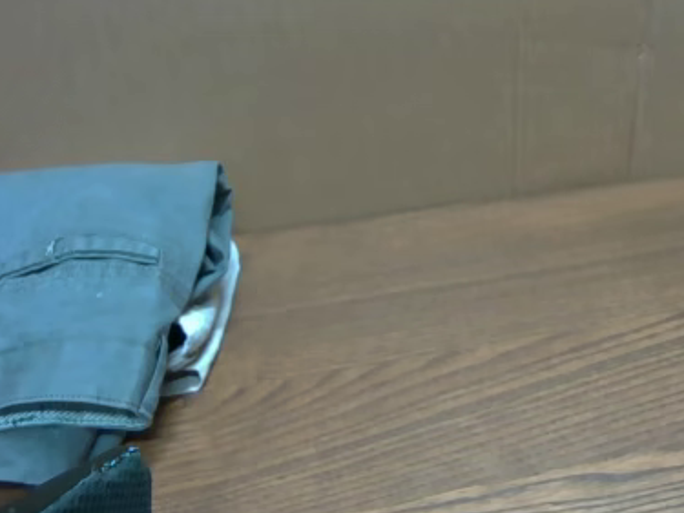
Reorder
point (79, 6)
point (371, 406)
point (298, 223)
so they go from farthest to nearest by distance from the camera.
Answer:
point (298, 223), point (79, 6), point (371, 406)

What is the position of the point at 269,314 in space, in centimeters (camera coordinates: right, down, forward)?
(-5.5, 4.6, 48.1)

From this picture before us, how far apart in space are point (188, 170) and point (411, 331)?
8.12 inches

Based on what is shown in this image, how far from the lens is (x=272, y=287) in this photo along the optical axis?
0.520m

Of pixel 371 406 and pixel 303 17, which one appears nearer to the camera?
pixel 371 406

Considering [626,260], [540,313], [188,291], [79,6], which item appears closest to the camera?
[188,291]

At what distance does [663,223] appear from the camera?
1.762 feet

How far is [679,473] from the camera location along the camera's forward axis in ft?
0.935

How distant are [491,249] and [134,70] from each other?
351mm

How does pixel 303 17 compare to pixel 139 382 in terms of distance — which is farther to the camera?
pixel 303 17

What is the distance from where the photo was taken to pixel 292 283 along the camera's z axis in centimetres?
52.2

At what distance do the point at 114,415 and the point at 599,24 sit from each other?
547mm

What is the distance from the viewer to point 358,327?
0.448m

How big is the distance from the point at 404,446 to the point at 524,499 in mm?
75

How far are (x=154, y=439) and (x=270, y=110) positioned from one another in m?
0.323

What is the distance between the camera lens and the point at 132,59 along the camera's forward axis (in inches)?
21.41

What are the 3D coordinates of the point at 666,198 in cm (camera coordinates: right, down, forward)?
(34.5, -6.3, 58.8)

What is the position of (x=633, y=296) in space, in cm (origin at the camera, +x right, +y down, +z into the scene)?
(22.8, 3.1, 43.6)

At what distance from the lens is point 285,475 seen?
0.329 m

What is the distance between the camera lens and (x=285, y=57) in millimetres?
555

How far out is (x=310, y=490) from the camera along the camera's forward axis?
1.040ft

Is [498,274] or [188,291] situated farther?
[498,274]

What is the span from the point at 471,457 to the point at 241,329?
0.215m
